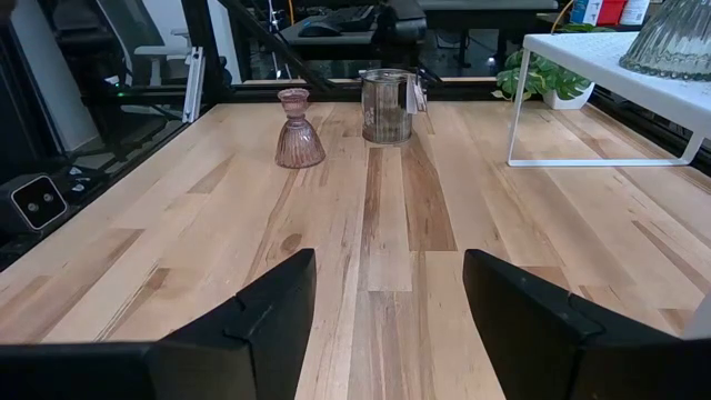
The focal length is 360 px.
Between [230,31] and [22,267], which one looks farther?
[230,31]

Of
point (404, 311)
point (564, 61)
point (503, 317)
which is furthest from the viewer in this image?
point (564, 61)

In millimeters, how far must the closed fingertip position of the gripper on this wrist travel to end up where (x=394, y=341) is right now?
164

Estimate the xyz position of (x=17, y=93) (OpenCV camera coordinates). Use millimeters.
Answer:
(-459, -144, 472)

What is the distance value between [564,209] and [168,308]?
1.276ft

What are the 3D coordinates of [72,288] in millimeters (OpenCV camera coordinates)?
(-243, 72, 297)

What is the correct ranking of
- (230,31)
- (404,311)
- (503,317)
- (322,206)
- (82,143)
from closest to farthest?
(503,317) → (404,311) → (322,206) → (82,143) → (230,31)

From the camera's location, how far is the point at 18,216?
0.34m

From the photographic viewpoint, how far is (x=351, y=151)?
1.690ft

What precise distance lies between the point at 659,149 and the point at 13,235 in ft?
2.55

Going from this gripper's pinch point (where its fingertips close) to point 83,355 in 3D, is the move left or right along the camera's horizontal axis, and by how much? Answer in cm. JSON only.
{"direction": "left", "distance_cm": 3.7}

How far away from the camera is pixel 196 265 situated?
321 mm

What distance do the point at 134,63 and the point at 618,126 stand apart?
0.93 metres

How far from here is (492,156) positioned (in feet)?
1.61

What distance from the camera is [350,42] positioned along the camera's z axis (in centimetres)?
98.1

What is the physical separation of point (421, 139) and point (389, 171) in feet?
0.38

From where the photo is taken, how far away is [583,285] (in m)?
0.29

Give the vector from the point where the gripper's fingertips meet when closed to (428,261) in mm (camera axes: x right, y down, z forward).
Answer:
(49, 34, 210)

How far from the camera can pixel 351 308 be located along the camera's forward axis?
27.8 centimetres

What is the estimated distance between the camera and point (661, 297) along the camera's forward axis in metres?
0.28

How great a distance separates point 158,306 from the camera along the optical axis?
0.925 feet

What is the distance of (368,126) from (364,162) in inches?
3.05

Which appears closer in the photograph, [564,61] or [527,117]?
[564,61]

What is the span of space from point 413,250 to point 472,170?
180 millimetres

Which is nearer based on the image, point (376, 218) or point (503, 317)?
point (503, 317)

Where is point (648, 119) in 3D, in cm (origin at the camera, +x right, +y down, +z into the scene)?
(44.4, -12.9, 55.0)

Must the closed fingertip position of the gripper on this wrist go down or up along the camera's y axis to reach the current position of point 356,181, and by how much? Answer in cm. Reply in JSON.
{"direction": "up", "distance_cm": 4.4}
